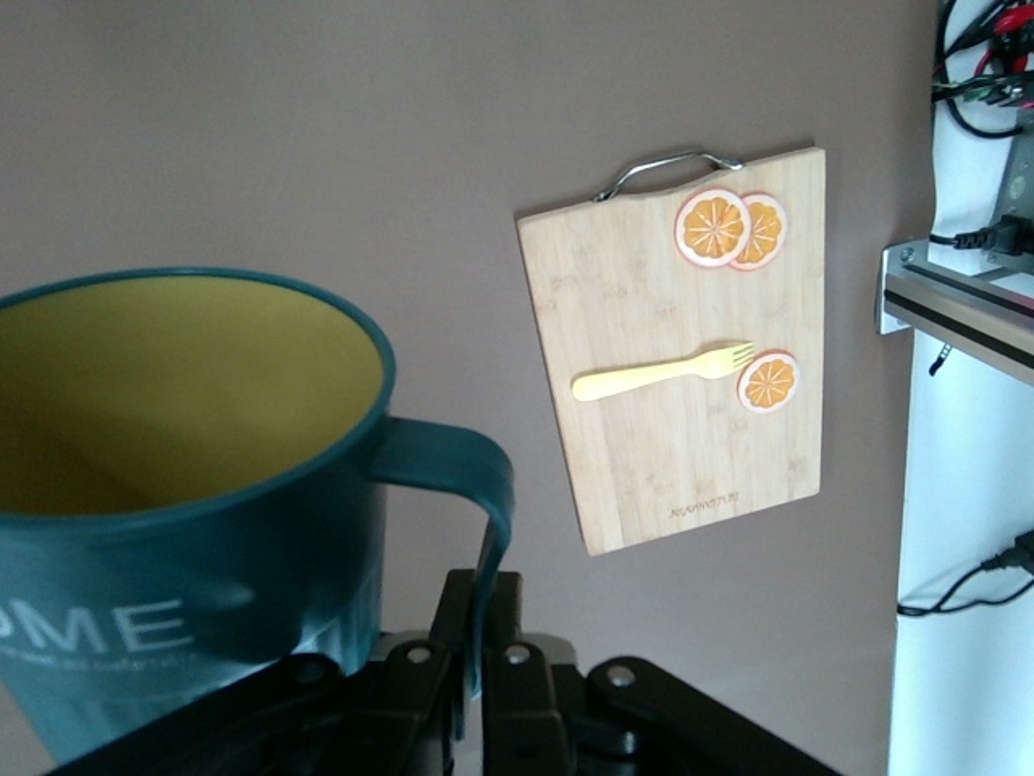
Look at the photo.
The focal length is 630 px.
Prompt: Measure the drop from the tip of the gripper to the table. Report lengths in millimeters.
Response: 355 millimeters

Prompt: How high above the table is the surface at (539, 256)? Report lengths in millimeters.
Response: 16 millimeters

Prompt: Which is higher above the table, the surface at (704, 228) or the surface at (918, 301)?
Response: the surface at (918, 301)

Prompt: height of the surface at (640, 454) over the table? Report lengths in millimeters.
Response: 16 millimeters

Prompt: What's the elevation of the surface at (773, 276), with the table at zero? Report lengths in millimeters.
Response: 17 millimeters

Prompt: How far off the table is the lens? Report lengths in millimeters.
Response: 475 millimeters

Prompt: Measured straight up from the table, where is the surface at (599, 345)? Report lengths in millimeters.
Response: 17 millimeters

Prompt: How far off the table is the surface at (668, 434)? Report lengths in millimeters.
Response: 16 millimeters

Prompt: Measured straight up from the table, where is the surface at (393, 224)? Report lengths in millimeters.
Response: 0 millimeters

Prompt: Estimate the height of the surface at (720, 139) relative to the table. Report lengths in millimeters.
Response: 0 millimeters

